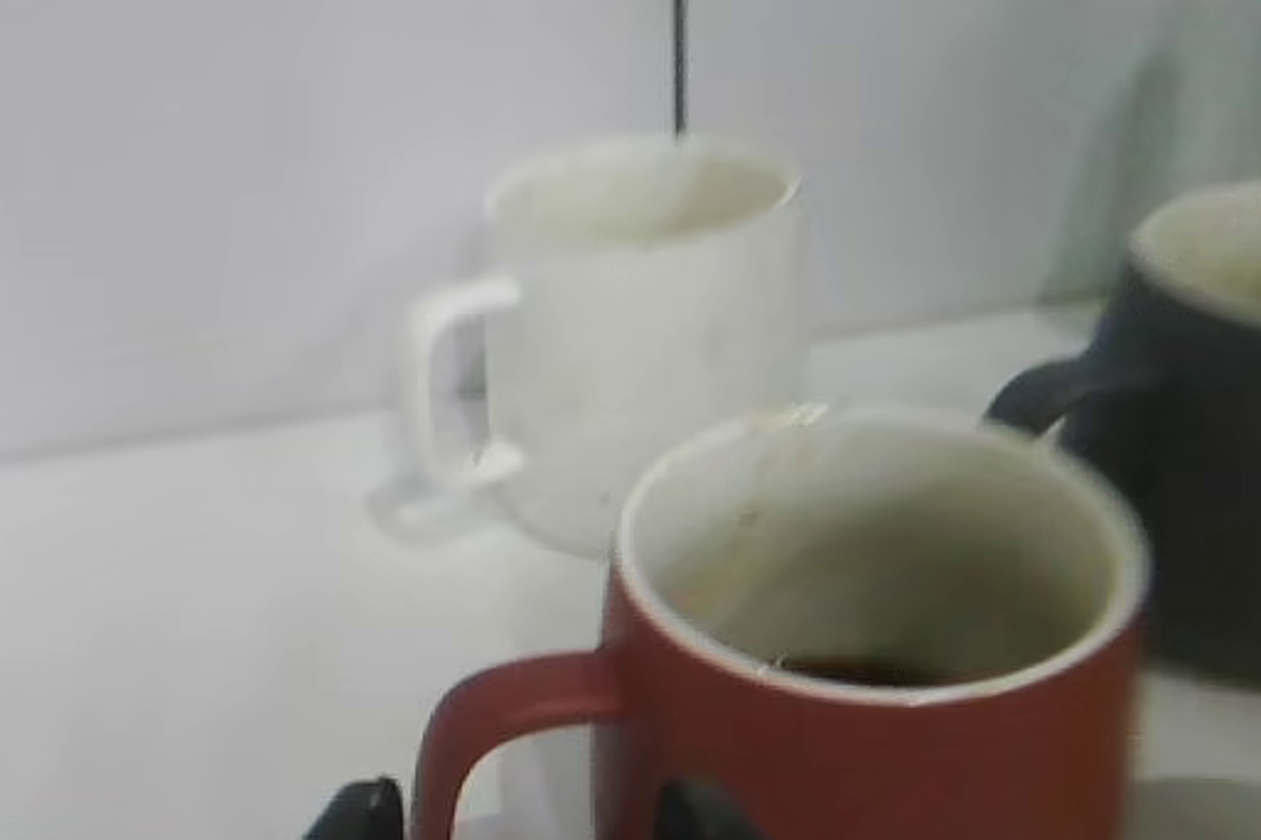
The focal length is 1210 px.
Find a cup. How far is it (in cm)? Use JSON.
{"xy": [871, 612], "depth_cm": 22.2}
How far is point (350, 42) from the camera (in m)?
0.350
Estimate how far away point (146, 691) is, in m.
0.299
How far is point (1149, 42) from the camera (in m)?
0.382
